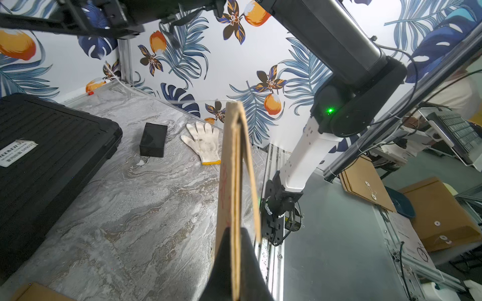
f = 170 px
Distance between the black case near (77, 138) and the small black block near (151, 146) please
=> 0.168 m
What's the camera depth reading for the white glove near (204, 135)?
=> 0.683 m
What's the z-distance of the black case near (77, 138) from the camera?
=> 0.418 m
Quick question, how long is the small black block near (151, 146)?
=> 0.110 m
